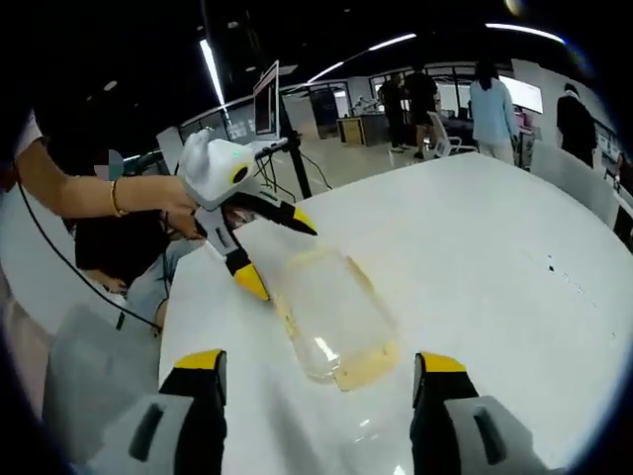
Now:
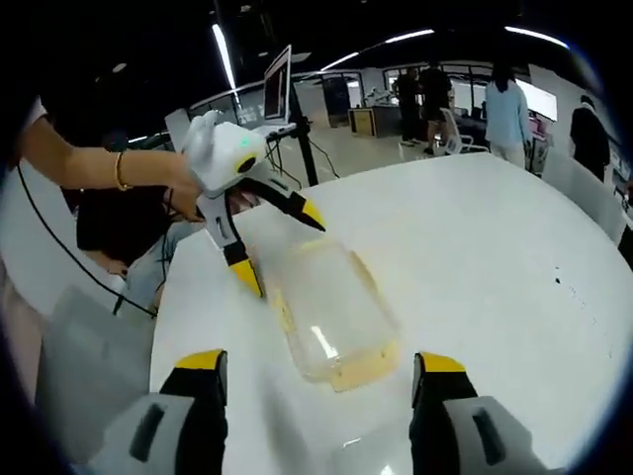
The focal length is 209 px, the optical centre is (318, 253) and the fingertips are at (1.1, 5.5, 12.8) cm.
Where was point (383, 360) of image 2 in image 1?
[385, 357]
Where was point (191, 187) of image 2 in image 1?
[186, 208]
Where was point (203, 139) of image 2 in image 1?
[200, 152]
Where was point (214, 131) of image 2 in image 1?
[207, 147]
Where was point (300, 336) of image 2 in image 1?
[304, 340]
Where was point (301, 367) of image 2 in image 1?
[306, 369]
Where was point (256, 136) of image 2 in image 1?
[248, 150]
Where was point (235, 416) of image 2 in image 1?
[242, 418]
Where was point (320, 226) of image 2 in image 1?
[313, 230]
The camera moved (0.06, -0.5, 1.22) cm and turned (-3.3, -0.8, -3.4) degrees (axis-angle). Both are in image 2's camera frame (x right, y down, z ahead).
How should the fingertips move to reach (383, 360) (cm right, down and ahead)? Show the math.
In image 1: (385, 357)
Lens distortion: significant, but it mostly cancels in the depth
Corrected for the turn = (385, 357) rotated by (3.3, 0.8, 3.4) degrees = (381, 347)
Disparity in y = 347 - 360 = -13 px
Pixels from centre = 347 - 253 = 94 px
Depth = (focal length * move down - pixels from centre * move ahead) / disparity = (209 * (-0.5) - 94 * 1.22) / (-13) = (-104.5 - 114.68) / (-13) = -219.18 / (-13) = 16.9 cm
Right of the camera ≈ 6.0 cm
Down from the camera ≈ 9.9 cm
From the fingertips = (right, down, depth) - fingertips = (6.0, 9.9, 16.9) - (1.1, 5.5, 12.8) = (4.9, 4.4, 4.1) cm
Between the fingers? no
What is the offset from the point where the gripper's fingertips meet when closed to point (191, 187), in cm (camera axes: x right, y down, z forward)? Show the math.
In image 1: (186, 208)
Lens distortion: too large to triangulate
Depth by eye ≈ 21.8 cm
Right of the camera ≈ -16.0 cm
Down from the camera ≈ -8.3 cm
From the fingertips = (right, down, depth) - fingertips = (-16.0, -8.3, 21.8) - (1.1, 5.5, 12.8) = (-17.1, -13.8, 9.0) cm
Between the fingers? no
